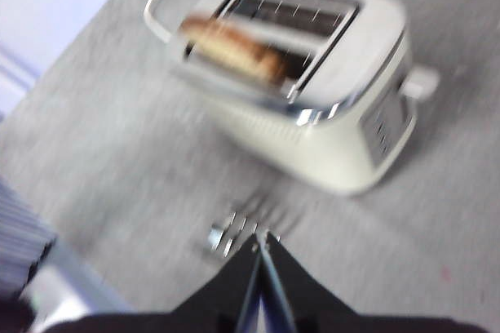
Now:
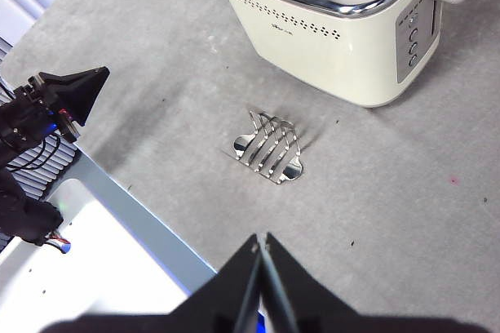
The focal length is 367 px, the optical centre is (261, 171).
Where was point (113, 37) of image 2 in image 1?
[92, 117]
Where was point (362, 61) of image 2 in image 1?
[331, 155]
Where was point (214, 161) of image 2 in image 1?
[190, 251]
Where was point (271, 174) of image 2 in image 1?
hidden
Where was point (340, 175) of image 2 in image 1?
[323, 267]
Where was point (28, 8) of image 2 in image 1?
[21, 80]
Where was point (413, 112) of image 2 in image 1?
[396, 194]
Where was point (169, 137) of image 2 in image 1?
[144, 224]
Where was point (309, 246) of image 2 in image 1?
out of view
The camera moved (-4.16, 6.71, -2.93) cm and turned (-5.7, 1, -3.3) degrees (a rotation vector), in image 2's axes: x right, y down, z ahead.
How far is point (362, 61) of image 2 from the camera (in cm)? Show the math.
In image 1: (331, 155)
Lens distortion: small
Corrected for the turn = (331, 155) rotated by (5.7, -1, 3.3) degrees = (327, 122)
Shift in y = 122 − 61 = 61 px
Pixels from centre = 122 − 171 = -49 px
Depth = (focal length × move down − pixels from centre × move ahead) ÷ shift = (367 × 6.71 − (-49) × (-2.93)) ÷ 61 = (2462.57 − 143.57) ÷ 61 = 2319 ÷ 61 = 38.0 cm
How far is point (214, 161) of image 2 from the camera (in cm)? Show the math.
In image 1: (190, 251)
Lens distortion: small
Corrected for the turn = (190, 251) rotated by (5.7, -1, 3.3) degrees = (181, 209)
Shift in y = 209 − 161 = 48 px
Pixels from centre = 209 − 171 = 38 px
Depth = (focal length × move down − pixels from centre × move ahead) ÷ shift = (367 × 6.71 − 38 × (-2.93)) ÷ 48 = (2462.57 − (-111.34)) ÷ 48 = 2573.91 ÷ 48 = 53.6 cm
